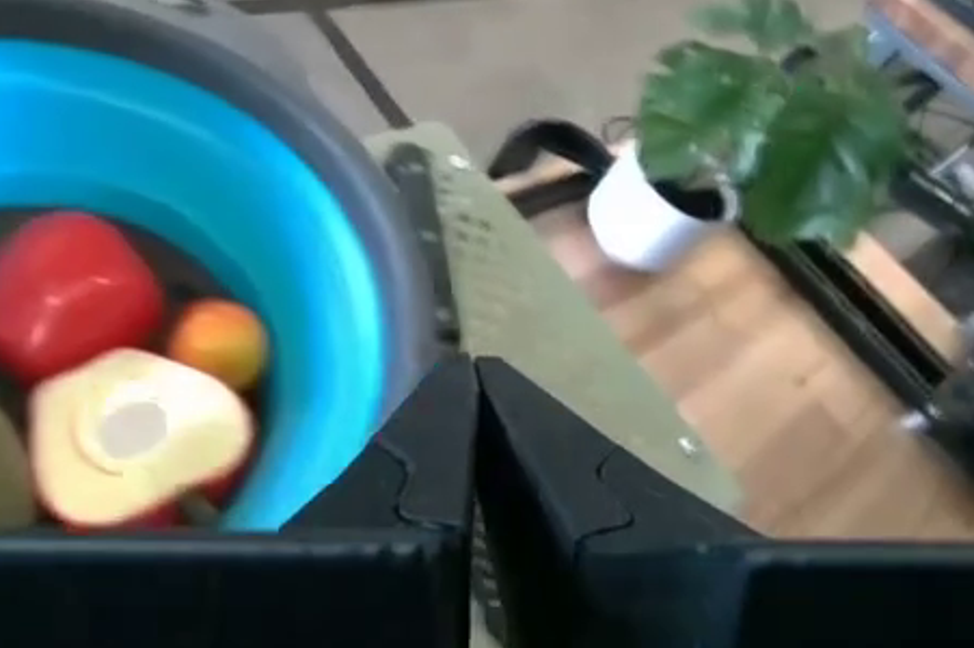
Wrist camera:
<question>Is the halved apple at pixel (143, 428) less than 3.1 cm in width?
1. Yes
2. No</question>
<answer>2. No</answer>
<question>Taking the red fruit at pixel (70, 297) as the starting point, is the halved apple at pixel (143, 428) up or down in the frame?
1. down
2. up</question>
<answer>1. down</answer>
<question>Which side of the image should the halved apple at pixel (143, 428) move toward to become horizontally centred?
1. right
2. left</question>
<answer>1. right</answer>
